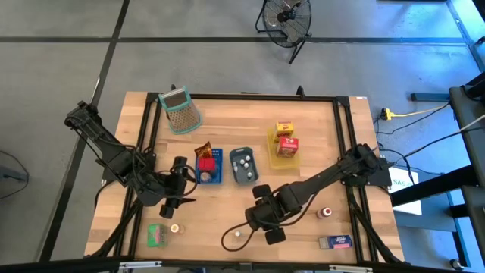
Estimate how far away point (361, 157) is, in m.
0.680
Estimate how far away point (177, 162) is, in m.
0.725
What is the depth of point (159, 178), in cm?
67.4
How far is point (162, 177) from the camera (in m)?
0.678
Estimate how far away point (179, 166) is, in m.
0.716
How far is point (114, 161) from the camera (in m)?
0.607
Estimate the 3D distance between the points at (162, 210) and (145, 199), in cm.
13.2
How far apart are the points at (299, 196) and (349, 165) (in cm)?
15.4
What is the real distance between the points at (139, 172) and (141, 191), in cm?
6.2
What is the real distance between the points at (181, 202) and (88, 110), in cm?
38.3
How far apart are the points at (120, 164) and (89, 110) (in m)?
0.225
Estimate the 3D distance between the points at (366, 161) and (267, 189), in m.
0.319
